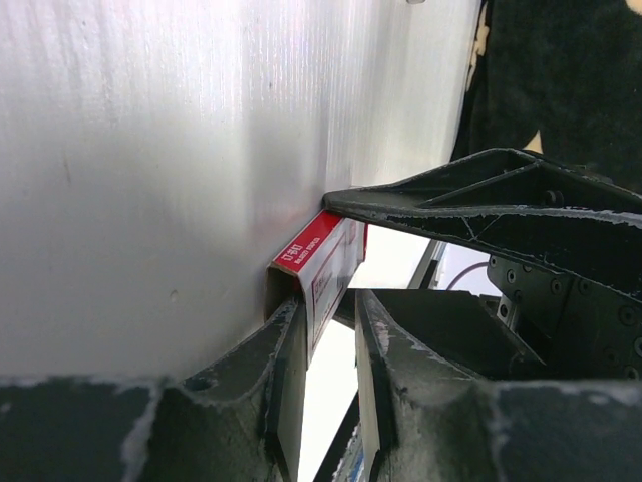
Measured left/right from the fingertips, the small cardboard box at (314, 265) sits 0.5cm left.
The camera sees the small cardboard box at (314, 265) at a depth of 14.3cm.
